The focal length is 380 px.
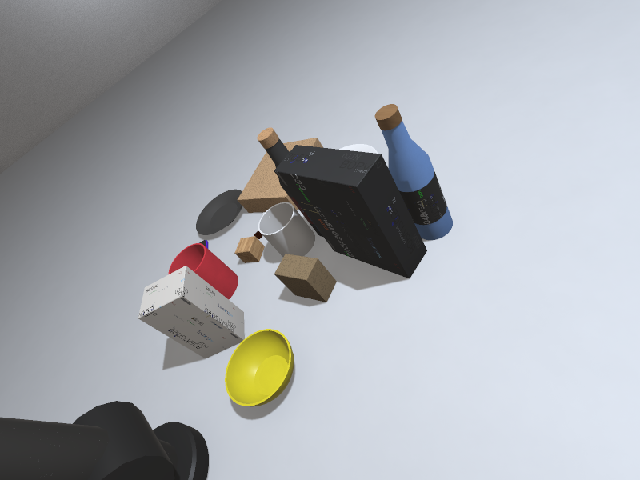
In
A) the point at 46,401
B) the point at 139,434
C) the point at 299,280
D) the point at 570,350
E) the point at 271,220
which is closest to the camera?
the point at 570,350

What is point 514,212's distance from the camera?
1.902ft

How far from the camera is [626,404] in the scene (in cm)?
38.5

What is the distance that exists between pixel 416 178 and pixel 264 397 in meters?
0.389

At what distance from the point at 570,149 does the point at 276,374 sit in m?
0.578

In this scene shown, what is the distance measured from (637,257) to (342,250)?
1.322 ft

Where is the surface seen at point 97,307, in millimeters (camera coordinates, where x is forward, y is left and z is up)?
(986, 571, -173)

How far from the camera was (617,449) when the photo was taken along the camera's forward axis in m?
0.368

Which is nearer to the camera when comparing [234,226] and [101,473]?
[101,473]

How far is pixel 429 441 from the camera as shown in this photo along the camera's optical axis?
1.467 ft

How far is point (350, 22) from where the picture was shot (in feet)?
4.503

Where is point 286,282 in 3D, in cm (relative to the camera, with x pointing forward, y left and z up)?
(64.4, 5.6, -7.0)

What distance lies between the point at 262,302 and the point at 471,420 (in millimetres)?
403

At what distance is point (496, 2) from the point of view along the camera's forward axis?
978 mm

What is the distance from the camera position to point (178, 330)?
62.6 cm

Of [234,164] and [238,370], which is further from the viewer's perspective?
[234,164]

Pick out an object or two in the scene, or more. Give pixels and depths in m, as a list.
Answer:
- bottle [414,177]: 0.523 m
- plate [219,213]: 0.978 m
- box [192,313]: 0.603 m

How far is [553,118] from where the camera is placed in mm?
656
